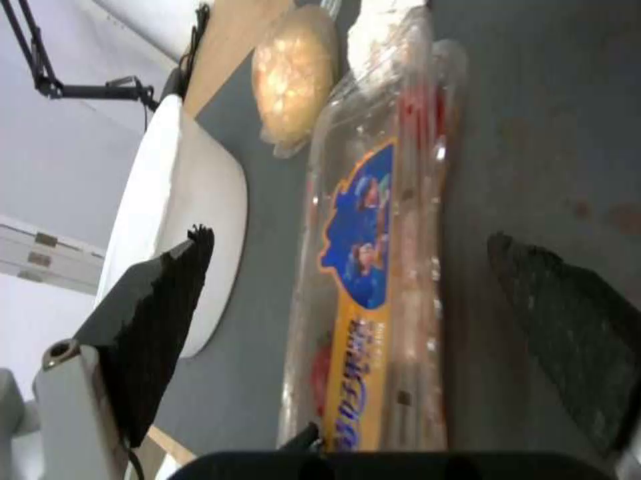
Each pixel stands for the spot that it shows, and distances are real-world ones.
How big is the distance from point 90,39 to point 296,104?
34.37 inches

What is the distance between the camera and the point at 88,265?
37.58 inches

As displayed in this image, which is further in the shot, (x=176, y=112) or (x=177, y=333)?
(x=176, y=112)

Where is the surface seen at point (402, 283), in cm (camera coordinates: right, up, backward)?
(3.7, -1.4, -14.6)

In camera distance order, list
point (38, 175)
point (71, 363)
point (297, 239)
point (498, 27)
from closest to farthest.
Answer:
point (71, 363)
point (498, 27)
point (297, 239)
point (38, 175)

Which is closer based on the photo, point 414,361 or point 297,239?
point 414,361

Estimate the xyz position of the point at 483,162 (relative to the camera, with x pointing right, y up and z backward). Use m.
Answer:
(0.085, 0.031, -0.168)

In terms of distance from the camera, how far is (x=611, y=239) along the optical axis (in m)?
0.12

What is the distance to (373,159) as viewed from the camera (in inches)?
7.20

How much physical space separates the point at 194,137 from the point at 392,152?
21.9 cm

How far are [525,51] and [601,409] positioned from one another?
0.468 ft

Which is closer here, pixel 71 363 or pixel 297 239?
pixel 71 363

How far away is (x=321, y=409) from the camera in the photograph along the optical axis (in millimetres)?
169

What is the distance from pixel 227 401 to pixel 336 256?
0.592 ft

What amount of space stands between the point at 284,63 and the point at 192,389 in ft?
0.89

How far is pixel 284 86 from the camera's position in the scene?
0.27 metres

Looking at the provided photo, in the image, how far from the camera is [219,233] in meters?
0.32

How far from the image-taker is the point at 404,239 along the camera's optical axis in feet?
0.50

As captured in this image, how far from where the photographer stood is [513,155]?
15.7 centimetres

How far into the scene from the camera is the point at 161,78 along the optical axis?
93.7cm

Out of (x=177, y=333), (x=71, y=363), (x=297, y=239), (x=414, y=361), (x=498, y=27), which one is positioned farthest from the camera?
(x=297, y=239)

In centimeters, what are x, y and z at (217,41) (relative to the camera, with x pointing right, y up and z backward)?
(-20.3, 30.0, -64.9)

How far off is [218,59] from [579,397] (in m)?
0.65
